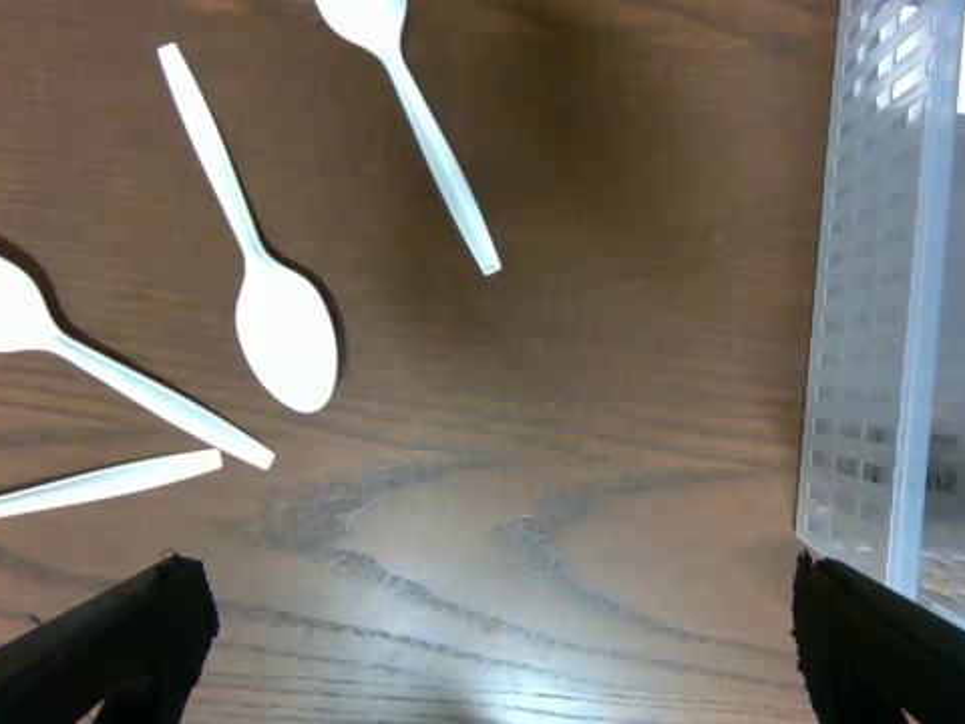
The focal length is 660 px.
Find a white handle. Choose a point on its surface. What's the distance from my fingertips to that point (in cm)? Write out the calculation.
Where the fingertips would meet: pixel (492, 594), depth ≈ 9.5 cm
White handle: pixel (135, 385), depth ≈ 27.4 cm
Ahead = object depth - fingertip depth = 27.4 - 9.5 = 17.9 cm
Right of the fingertips ≈ -15.2 cm
Down from the fingertips ≈ -2.5 cm
Distance = √(ahead² + right² + down²) = √(17.9² + (-15.2)² + (-2.5)²) = 23.6 cm
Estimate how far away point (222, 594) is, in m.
0.275
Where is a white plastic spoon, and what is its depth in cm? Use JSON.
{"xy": [282, 314], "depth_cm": 27.5}
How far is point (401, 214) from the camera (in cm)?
27.9
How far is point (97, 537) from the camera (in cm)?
27.4
